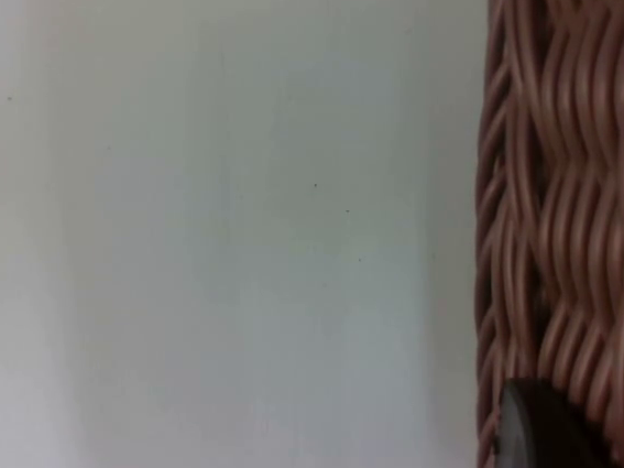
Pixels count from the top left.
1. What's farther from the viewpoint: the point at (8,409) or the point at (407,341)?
the point at (407,341)
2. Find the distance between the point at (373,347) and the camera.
9.8 in
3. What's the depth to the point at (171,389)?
8.5 in
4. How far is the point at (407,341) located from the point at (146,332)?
3.9 in
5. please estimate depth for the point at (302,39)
8.8 in
